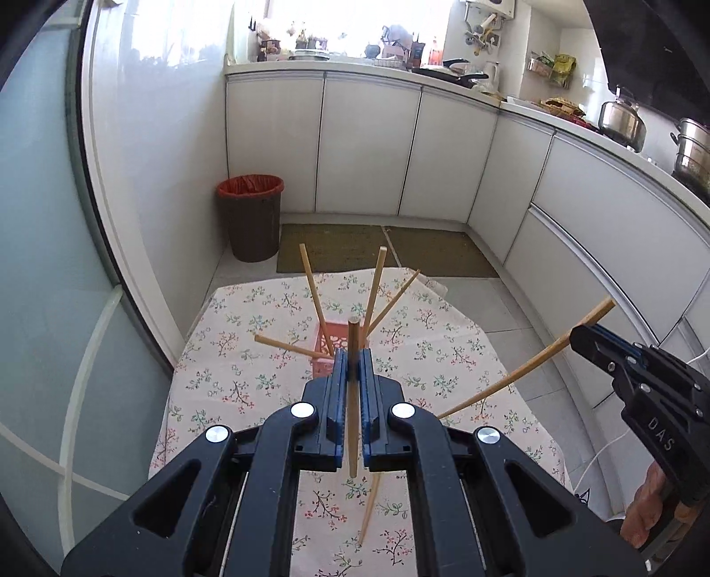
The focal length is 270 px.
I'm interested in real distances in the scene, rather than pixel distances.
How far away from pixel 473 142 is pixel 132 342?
4.604 ft

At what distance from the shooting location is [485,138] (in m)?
1.05

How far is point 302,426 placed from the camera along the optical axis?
71 millimetres

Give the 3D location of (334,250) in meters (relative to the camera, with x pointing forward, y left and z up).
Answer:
(1.166, 0.089, 0.171)

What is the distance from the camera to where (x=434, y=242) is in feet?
4.37

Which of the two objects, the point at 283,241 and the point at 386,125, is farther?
the point at 283,241

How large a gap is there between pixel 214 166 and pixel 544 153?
1.26 meters

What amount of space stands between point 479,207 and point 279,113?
1040 millimetres

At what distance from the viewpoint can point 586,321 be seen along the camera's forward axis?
0.439 feet

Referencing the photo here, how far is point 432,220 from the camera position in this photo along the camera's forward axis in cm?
136.0

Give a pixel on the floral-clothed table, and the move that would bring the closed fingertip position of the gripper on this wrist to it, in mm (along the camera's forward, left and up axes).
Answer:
(444, 355), offset (360, -170, -89)

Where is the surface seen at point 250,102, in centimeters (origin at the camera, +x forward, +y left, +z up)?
(84.4, 41.7, 74.8)

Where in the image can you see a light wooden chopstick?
[354, 400]

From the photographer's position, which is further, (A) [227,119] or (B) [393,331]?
(A) [227,119]

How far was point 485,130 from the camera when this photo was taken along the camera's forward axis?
40.10 inches

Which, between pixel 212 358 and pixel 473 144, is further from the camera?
pixel 473 144

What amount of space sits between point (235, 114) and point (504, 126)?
1.17 metres

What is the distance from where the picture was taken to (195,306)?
0.80 metres

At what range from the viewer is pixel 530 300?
0.93 meters
